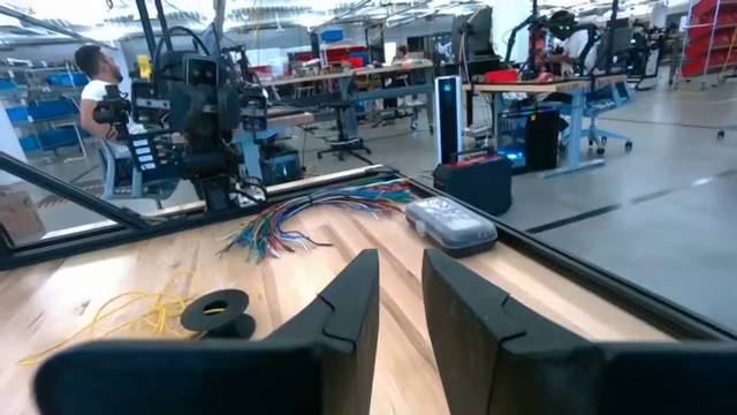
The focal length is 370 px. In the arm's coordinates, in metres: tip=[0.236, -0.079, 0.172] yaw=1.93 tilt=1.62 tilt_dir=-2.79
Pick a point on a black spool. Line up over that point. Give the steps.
Black spool: at (223, 324)
Going straight down, the gripper lands: below the picture
Error right in the picture ≈ -0.164 m
Error up in the picture ≈ 0.206 m
Picture right, in the arm's axes = (cos(yaw), sin(yaw)) = (cos(1.93), sin(1.93)) = (-0.352, 0.936)
Picture up, in the arm's axes = (-sin(yaw), cos(yaw)) = (-0.936, -0.352)
Move = error right * picture right + error up * picture up = -0.164 * (-0.352, 0.936) + 0.206 * (-0.936, -0.352) = (-0.135, -0.226) m
New position = tip + move = (0.236, -0.079) + (-0.135, -0.226) = (0.101, -0.305) m
Distance to move = sqrt((-0.135)^2 + (-0.226)^2) = 0.263 m
Lined up already (within 0.02 m)? 0.263 >= 0.02, so no
